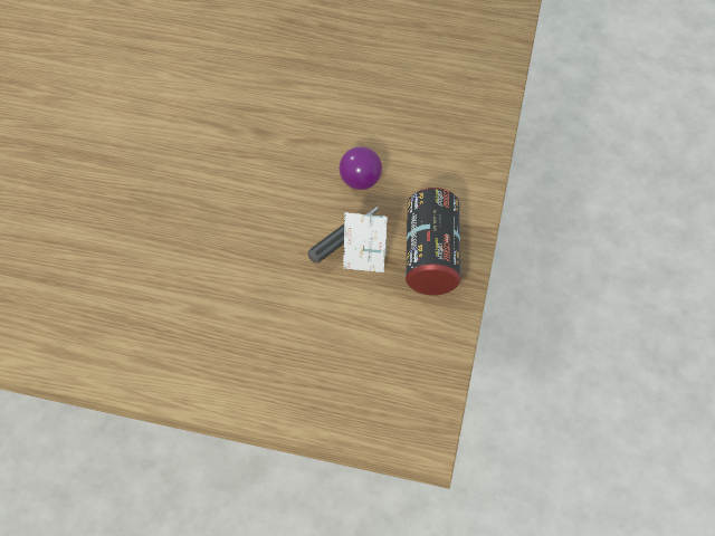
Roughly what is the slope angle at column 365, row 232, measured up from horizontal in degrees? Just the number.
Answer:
74
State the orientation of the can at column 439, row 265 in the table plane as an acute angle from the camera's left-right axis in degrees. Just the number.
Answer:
87
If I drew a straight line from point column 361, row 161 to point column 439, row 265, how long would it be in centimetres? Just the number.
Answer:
19.0
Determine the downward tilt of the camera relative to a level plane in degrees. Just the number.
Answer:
57
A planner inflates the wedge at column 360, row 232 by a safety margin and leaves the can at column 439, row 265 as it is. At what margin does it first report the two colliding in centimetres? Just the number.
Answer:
2.5
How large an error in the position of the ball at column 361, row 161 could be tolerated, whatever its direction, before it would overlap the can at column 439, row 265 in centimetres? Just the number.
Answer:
5.7
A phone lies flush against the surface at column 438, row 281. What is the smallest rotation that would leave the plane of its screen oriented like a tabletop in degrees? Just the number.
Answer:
90
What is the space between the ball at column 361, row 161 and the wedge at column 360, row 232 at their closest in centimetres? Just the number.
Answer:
8.7
